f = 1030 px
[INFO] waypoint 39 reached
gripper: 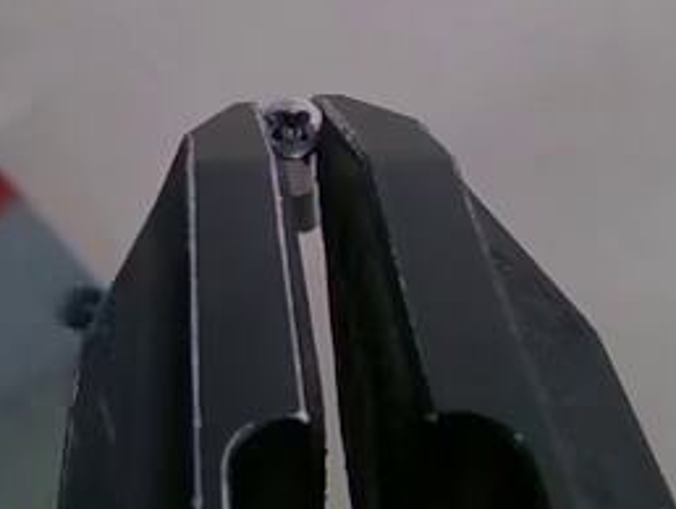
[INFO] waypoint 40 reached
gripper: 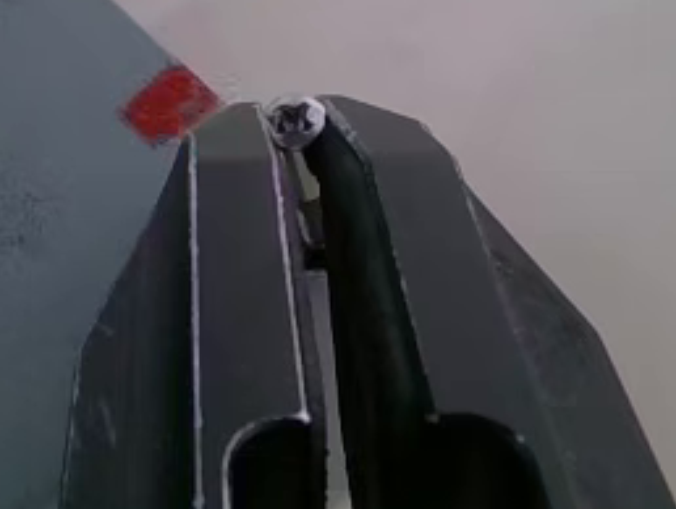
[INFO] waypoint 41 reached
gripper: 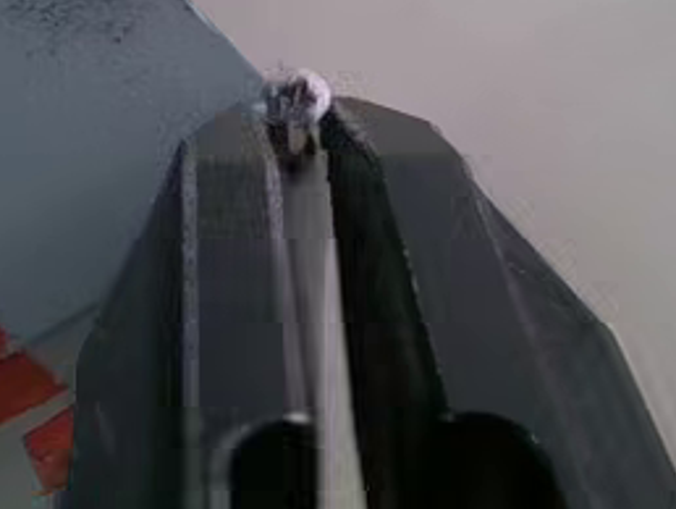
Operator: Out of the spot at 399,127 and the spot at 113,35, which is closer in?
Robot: The spot at 399,127
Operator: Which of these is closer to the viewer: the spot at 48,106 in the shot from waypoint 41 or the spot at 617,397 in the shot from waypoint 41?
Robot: The spot at 617,397 in the shot from waypoint 41
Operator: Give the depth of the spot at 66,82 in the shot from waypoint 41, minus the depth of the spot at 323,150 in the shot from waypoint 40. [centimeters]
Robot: 2.3 centimeters
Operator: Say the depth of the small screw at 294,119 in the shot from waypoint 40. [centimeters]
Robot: 9.3 centimeters
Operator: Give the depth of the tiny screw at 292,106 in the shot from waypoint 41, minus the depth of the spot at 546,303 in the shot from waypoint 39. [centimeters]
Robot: 2.4 centimeters
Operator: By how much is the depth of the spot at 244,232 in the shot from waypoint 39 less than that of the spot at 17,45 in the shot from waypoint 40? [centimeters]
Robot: 6.5 centimeters
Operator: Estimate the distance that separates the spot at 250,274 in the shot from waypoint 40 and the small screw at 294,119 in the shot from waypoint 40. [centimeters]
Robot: 2.8 centimeters
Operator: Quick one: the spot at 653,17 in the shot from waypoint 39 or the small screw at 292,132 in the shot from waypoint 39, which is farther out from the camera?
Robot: The spot at 653,17 in the shot from waypoint 39
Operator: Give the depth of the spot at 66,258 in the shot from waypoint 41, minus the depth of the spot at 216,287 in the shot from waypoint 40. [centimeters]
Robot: 3.2 centimeters
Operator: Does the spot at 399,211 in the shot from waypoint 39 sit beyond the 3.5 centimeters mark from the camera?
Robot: Yes
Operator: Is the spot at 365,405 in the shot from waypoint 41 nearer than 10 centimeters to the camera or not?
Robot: Yes
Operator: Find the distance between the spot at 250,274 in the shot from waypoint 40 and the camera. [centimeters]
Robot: 6.9 centimeters
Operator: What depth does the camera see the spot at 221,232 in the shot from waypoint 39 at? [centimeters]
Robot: 7.2 centimeters
